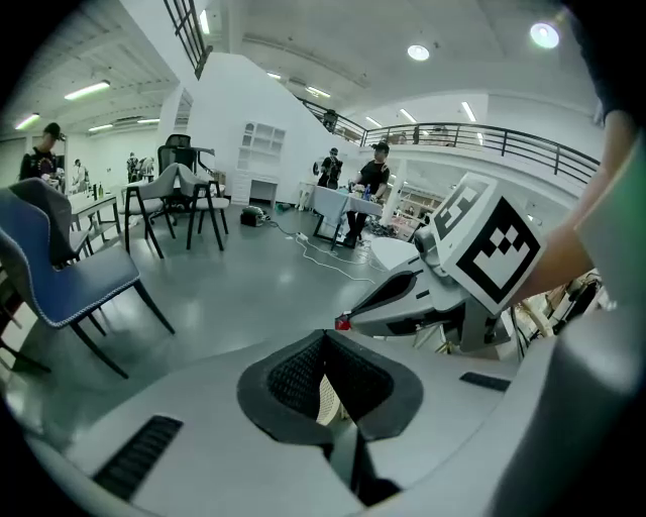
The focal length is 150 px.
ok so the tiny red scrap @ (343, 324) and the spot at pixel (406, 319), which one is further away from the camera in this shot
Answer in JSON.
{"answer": "tiny red scrap @ (343, 324)"}
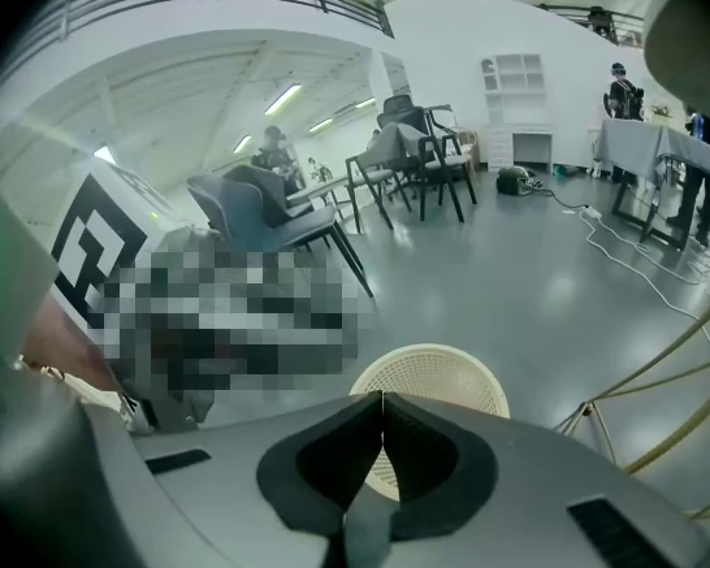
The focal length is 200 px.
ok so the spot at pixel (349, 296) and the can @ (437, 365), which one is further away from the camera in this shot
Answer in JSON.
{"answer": "spot at pixel (349, 296)"}
